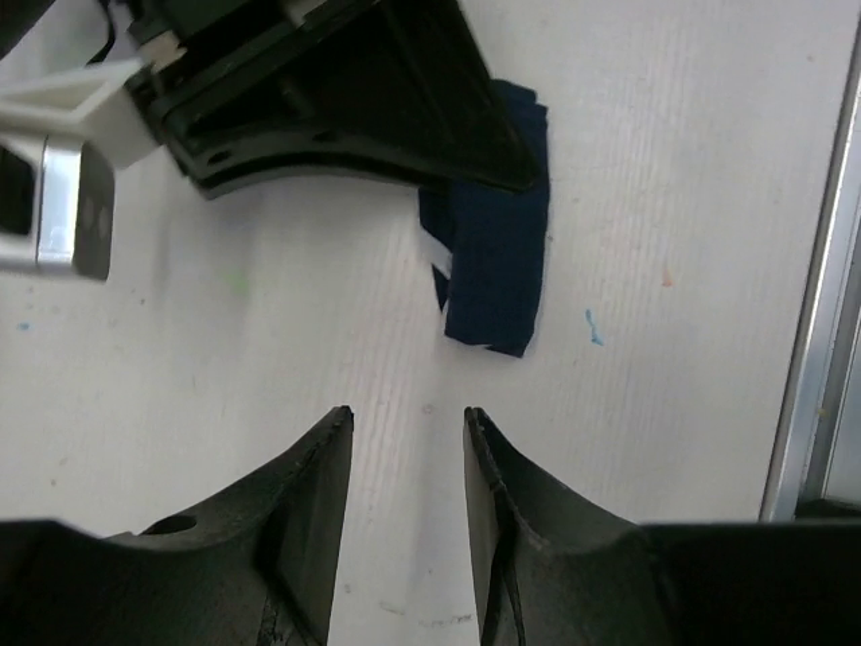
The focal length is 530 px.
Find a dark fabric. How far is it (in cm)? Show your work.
Location: (494, 229)
Opposite edges: (420, 211), (546, 221)
Size in pixels = √((546 − 420)² + (221 − 211)²) = 126 px
True size ≈ 5.4 cm
Distance from the camera = focal length × true size ÷ size in pixels = 530 × 5.4 ÷ 126 = 22.7 cm
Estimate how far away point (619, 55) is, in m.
0.219
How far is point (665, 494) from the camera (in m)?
0.224
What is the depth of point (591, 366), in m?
0.225
